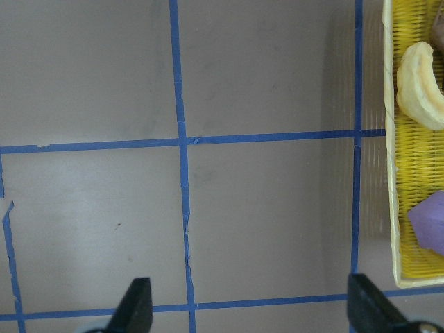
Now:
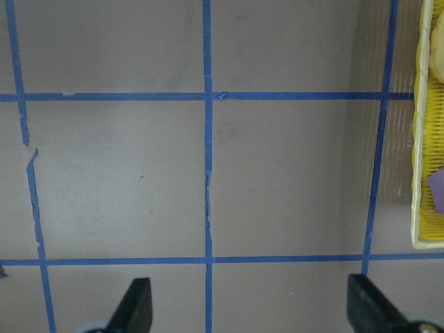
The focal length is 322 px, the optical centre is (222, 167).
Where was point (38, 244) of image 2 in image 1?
[15, 298]
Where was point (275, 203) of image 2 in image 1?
[255, 245]
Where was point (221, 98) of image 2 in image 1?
[195, 143]
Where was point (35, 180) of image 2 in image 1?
[11, 233]
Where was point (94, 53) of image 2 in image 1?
[68, 105]
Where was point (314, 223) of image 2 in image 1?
[297, 264]
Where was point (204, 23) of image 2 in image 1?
[174, 72]
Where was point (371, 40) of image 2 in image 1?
[339, 81]
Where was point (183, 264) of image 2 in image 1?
[165, 312]
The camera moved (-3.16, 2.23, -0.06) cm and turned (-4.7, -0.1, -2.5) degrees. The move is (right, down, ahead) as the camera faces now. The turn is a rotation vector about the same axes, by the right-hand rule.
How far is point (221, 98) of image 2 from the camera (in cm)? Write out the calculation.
Same point in image 1: (195, 143)
Lens distortion: small
Corrected for the turn = (195, 143) rotated by (4.7, 0.1, 2.5) degrees = (197, 115)
Parallax in x = 197 - 221 = -24 px
Pixels from centre = 197 - 222 = -25 px
Depth = (focal length * move right - pixels from centre * move ahead) / parallax = (322 * (-3.16) - (-25) * (-0.06)) / (-24) = (-1017.52 - 1.5) / (-24) = -1019.02 / (-24) = 42.5 cm
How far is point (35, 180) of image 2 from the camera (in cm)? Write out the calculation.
Same point in image 1: (11, 233)
Lens distortion: small
Corrected for the turn = (11, 233) rotated by (4.7, 0.1, 2.5) degrees = (12, 197)
Parallax in x = 12 - 35 = -23 px
Pixels from centre = 12 - 222 = -210 px
Depth = (focal length * move right - pixels from centre * move ahead) / parallax = (322 * (-3.16) - (-210) * (-0.06)) / (-23) = (-1017.52 - 12.6) / (-23) = -1030.12 / (-23) = 44.8 cm
